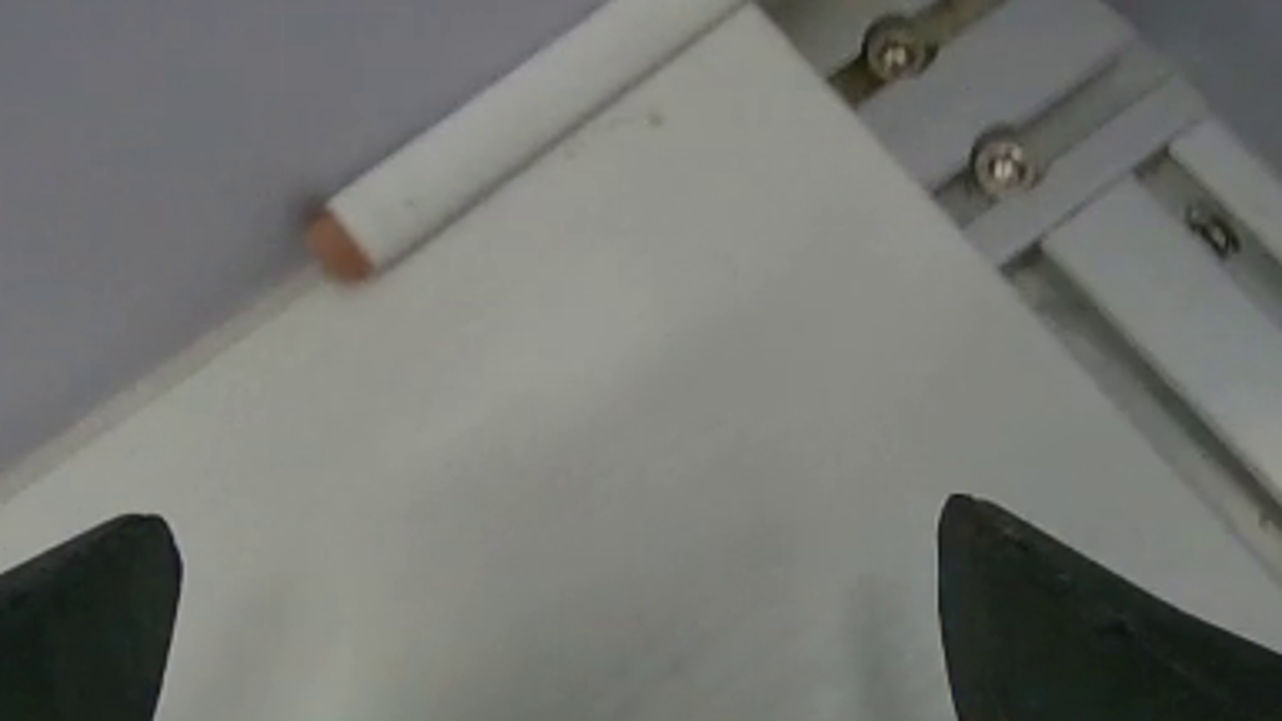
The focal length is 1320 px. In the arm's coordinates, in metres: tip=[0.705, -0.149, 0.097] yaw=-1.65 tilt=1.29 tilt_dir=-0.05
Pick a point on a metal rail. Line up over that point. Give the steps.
Metal rail: at (1126, 198)
Spot straight below the gripper: (601, 635)
Offset right in the picture: about 0.088 m
Offset up in the picture: about 0.071 m
Picture right, in the arm's axes = (cos(yaw), sin(yaw)) = (cos(-1.65), sin(-1.65)) = (-0.079, -0.997)
Picture up, in the arm's axes = (-sin(yaw), cos(yaw)) = (0.997, -0.079)
Move = offset right * picture right + offset up * picture up = 0.088 * (-0.079, -0.997) + 0.071 * (0.997, -0.079) = (0.064, -0.093) m
Goal = tip + move = (0.705, -0.149) + (0.064, -0.093) = (0.769, -0.242) m
Length of the move = sqrt(0.064^2 + (-0.093)^2) = 0.113 m
Lined up already (within 0.02 m)? 0.113 >= 0.02, so no
